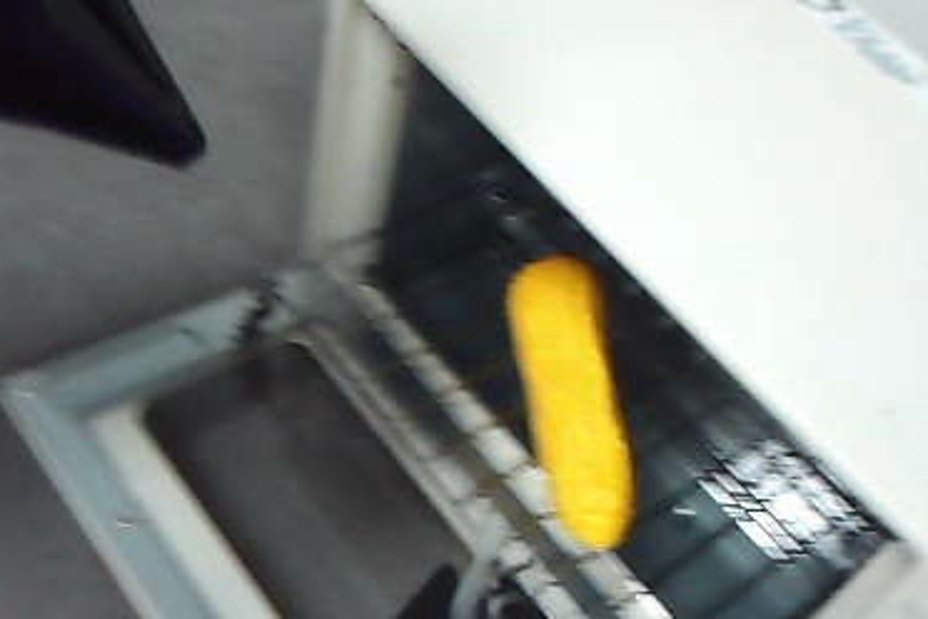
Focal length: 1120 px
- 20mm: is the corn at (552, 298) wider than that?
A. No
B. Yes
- B. Yes
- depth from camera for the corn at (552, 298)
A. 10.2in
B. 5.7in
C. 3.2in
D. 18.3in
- D. 18.3in
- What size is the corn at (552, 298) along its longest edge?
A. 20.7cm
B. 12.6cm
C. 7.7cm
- B. 12.6cm
